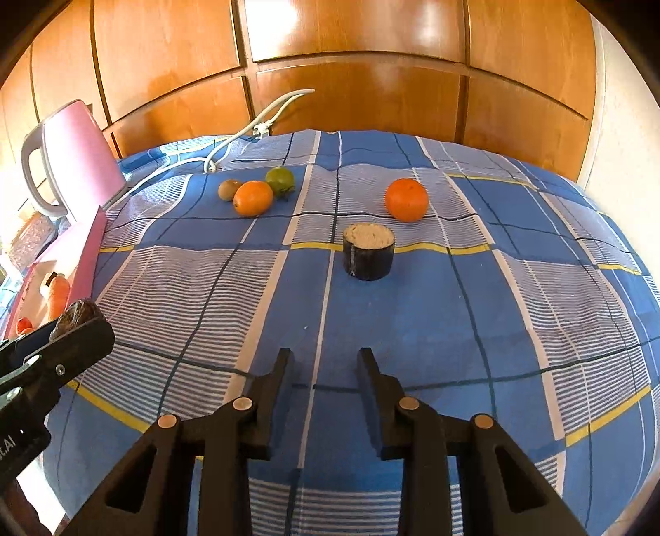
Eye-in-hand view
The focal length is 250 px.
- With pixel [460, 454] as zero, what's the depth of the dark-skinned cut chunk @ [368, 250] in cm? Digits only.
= 8.9
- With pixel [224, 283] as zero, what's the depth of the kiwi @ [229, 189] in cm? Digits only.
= 7.7
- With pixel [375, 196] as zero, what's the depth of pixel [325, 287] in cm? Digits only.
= -7.5
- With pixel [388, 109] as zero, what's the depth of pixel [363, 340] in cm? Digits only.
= -22.4
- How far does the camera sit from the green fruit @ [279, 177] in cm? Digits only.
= 23.8
